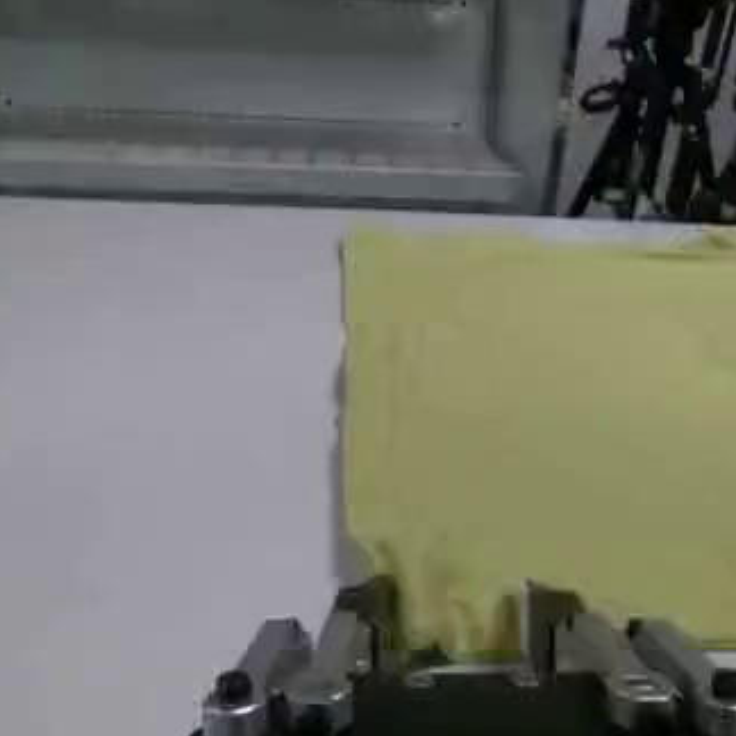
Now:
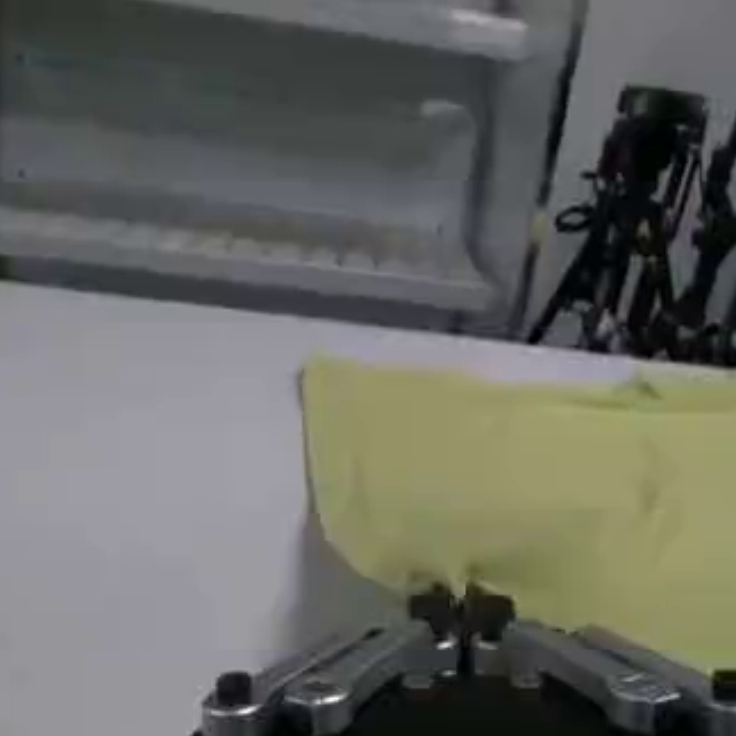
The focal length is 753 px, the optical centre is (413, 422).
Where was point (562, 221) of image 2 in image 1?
[588, 101]
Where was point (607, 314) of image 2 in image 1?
[643, 198]
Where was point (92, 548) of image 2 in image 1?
[100, 454]
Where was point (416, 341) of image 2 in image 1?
[447, 223]
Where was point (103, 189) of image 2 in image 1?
[96, 112]
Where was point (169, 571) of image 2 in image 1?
[191, 473]
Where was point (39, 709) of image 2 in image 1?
[46, 637]
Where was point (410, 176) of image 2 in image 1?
[419, 66]
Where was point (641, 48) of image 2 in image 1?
out of view
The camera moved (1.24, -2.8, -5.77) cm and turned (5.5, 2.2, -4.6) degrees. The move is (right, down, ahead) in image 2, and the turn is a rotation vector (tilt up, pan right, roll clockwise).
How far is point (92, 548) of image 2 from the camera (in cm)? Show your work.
Match in image 1: (100, 454)
Lens distortion: small
Without the rotation = (100, 454) rotated by (-5.5, -2.2, 4.6) degrees = (59, 501)
Parallax in y = 501 - 548 = -47 px
Pixels from centre = 501 - 422 = 79 px
Depth = (focal length · move down - pixels from centre · move ahead) / parallax = (753 · (-2.8) - 79 · (-5.77)) / (-47) = (-2108.4 - (-455.83)) / (-47) = -1652.57 / (-47) = 35.2 cm
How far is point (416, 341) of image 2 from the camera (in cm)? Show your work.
Match in image 1: (447, 223)
Lens distortion: small
Without the rotation = (447, 223) rotated by (-5.5, -2.2, 4.6) degrees = (430, 301)
Parallax in y = 301 - 341 = -40 px
Pixels from centre = 301 - 422 = -121 px
Depth = (focal length · move down - pixels from centre · move ahead) / parallax = (753 · (-2.8) - (-121) · (-5.77)) / (-40) = (-2108.4 - 698.17) / (-40) = -2806.57 / (-40) = 70.2 cm
